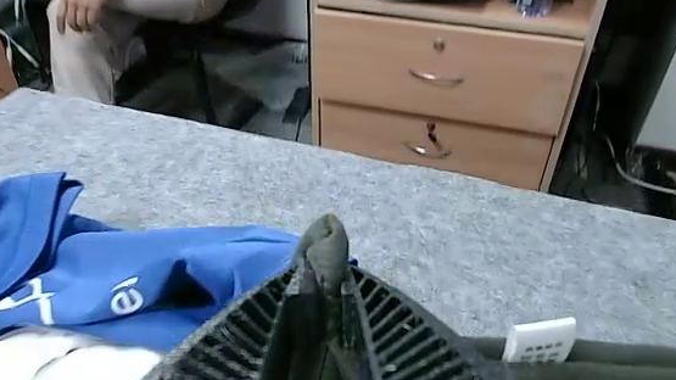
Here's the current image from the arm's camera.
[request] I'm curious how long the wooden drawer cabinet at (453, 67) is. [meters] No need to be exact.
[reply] About 0.48 meters, I think.
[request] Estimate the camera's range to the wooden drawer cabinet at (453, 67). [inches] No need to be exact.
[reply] Its depth is about 41 inches.
